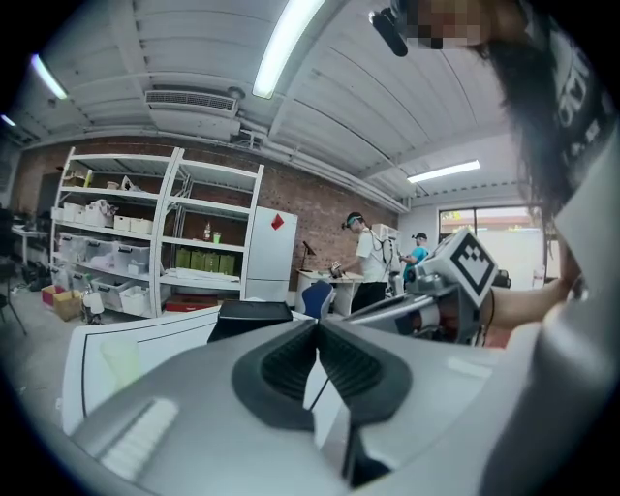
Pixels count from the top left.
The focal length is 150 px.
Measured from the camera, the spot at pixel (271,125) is 182.8 centimeters away.
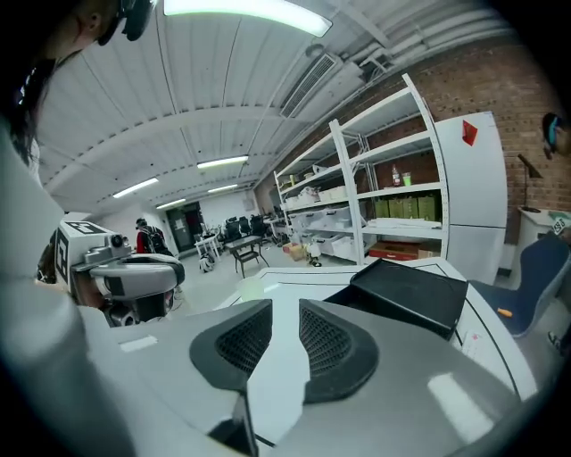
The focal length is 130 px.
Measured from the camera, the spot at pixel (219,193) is 566.9 centimeters away.
